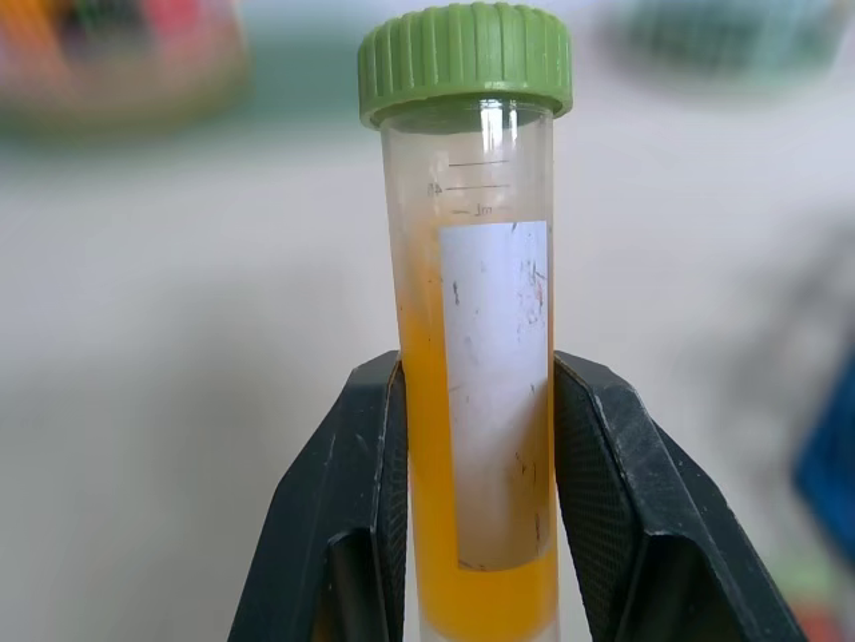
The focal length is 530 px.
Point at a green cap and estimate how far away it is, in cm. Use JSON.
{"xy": [456, 50], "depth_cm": 7.1}
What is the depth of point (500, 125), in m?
0.077
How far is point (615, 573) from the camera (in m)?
0.063
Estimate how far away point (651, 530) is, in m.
0.057
